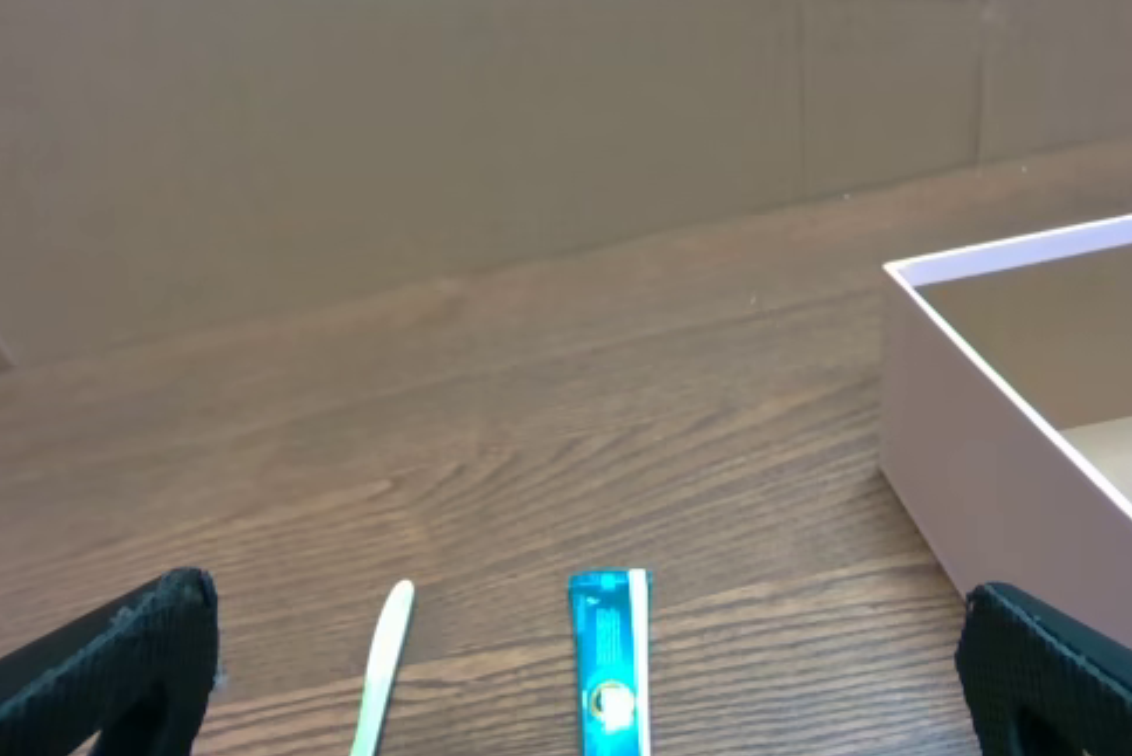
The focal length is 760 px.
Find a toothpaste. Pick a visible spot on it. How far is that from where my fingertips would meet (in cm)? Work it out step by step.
Where the fingertips would meet: at (586, 608), depth ≈ 9.5 cm
Toothpaste: at (609, 668), depth ≈ 26.4 cm
Ahead = object depth - fingertip depth = 26.4 - 9.5 = 16.9 cm
Right of the fingertips ≈ 0.6 cm
Down from the fingertips ≈ 8.1 cm
Straight-line distance = sqrt(ahead^2 + right^2 + down^2) = sqrt(16.9^2 + 0.6^2 + 8.1^2) = 18.8 cm
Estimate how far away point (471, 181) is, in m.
0.570
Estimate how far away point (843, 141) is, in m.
0.595
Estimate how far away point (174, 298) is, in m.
0.586
